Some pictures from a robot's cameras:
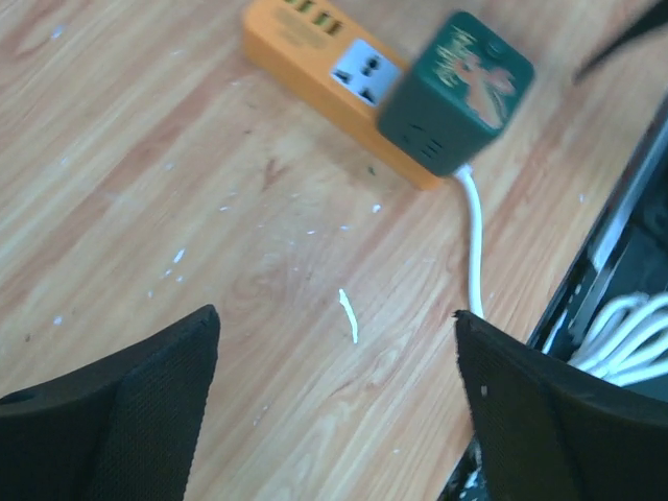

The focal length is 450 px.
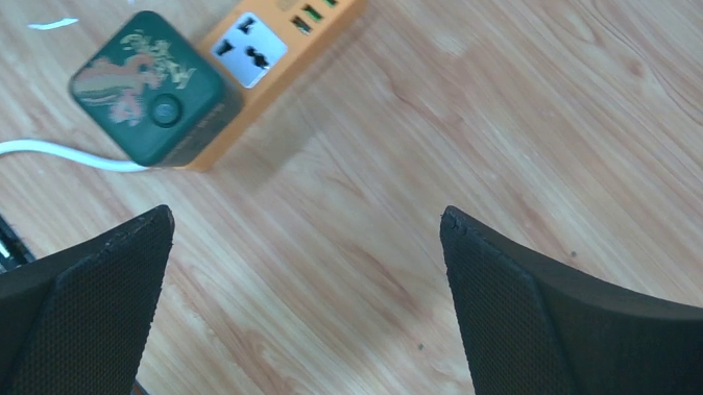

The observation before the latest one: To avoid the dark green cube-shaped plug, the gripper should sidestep left.
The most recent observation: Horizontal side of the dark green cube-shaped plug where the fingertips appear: right
